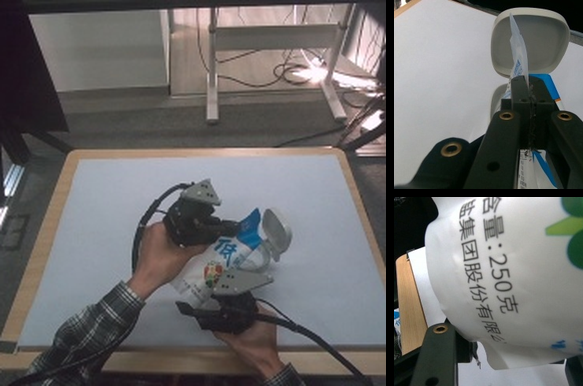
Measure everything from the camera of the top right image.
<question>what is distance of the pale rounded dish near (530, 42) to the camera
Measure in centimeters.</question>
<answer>Approximately 16.4 cm</answer>
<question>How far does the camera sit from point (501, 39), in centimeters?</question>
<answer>Approximately 16.2 cm</answer>
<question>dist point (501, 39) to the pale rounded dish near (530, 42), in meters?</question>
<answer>Approximately 0.029 m</answer>
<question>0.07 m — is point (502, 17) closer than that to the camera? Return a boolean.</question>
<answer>False</answer>
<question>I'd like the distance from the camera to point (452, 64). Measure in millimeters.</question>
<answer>Approximately 348 mm</answer>
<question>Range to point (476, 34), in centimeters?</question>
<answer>Approximately 40.0 cm</answer>
